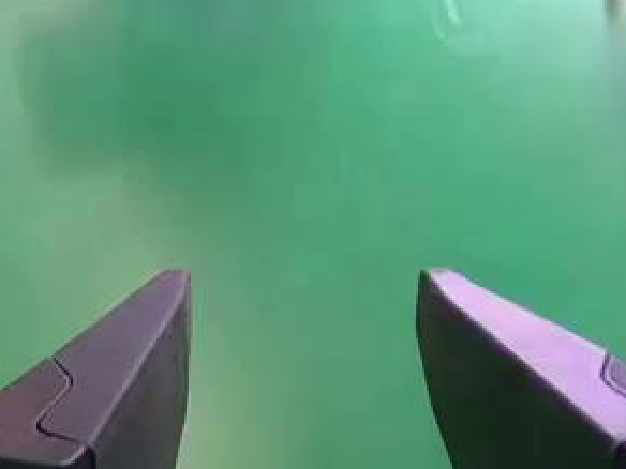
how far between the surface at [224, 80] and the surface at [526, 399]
About 212 millimeters.
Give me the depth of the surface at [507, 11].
About 279 millimeters.
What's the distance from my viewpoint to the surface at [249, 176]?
About 248 millimeters.
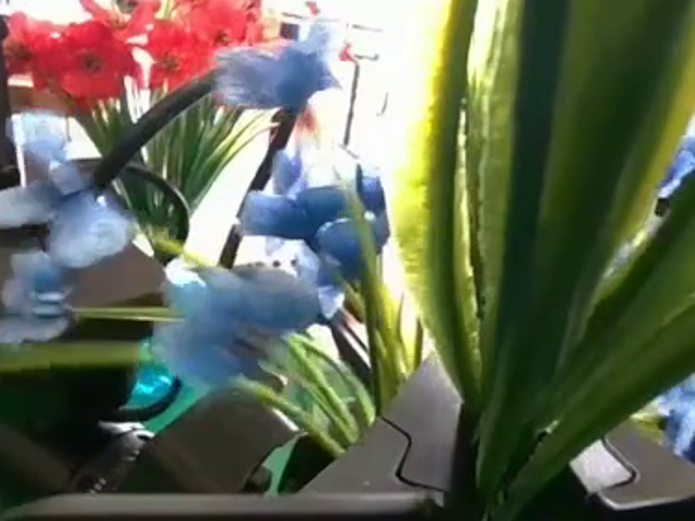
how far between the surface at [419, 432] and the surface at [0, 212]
About 239 millimeters.
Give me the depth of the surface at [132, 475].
About 214 millimeters.
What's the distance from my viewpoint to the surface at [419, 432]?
About 70 millimeters.
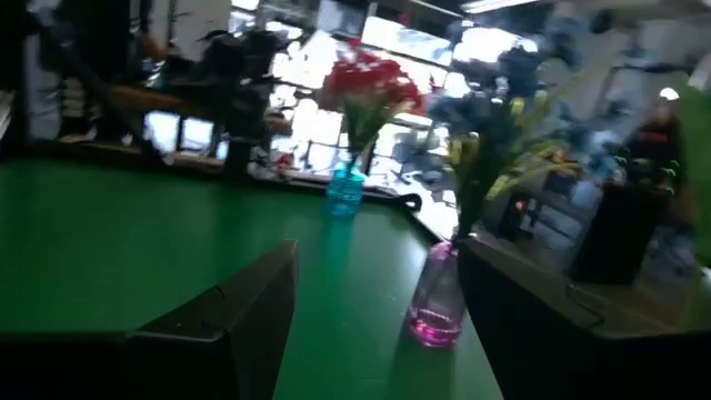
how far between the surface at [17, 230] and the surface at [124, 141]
About 361 millimeters.
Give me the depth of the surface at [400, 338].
About 387 millimeters.
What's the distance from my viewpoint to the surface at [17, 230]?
About 400 millimeters.
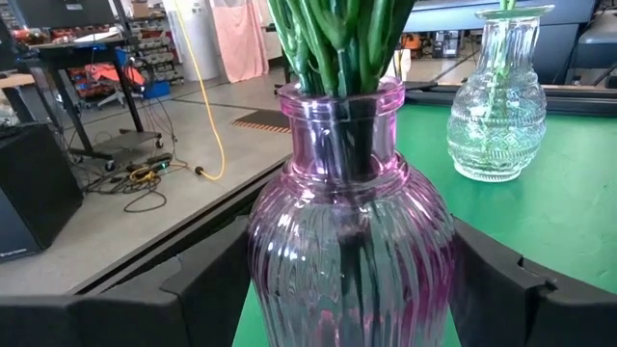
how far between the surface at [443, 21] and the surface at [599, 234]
About 662 millimeters.
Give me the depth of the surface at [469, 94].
About 253 millimeters.
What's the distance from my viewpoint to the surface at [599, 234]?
About 197 millimeters.
